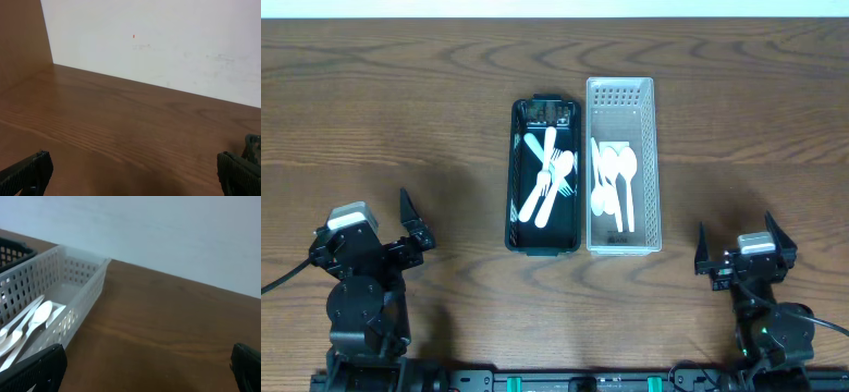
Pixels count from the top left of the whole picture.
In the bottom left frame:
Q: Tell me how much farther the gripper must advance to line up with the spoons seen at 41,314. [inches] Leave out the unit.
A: 7.6
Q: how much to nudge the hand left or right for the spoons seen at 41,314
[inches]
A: left: 7.2
